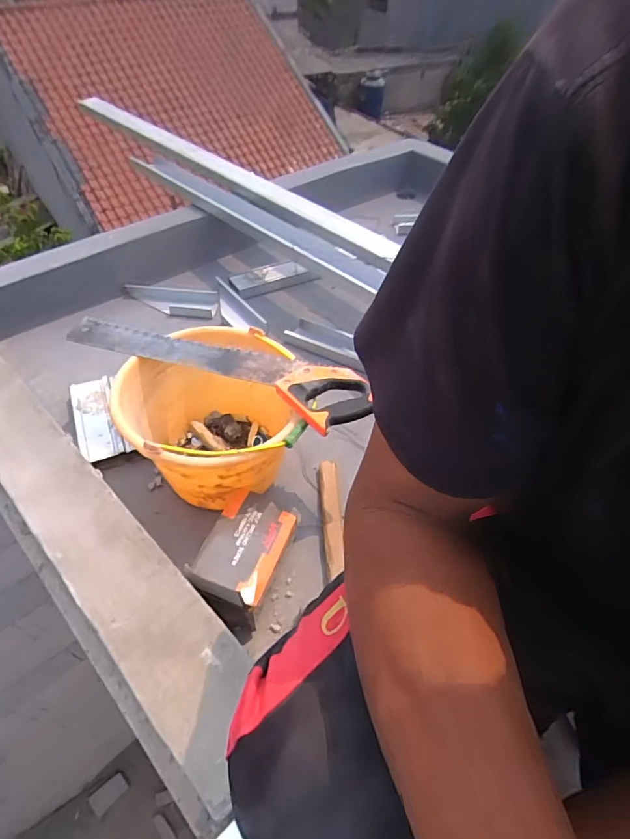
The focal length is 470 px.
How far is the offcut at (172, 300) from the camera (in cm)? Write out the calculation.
Edges: (126, 293), (219, 302)
Real span: about 24.1 cm
Span in pixels = sqrt((219 - 126)^2 + (302 - 293)^2) = 93 px
Depth = focal length * real span / span in pixels = 470 * 24.1 / 93 = 121.8 cm
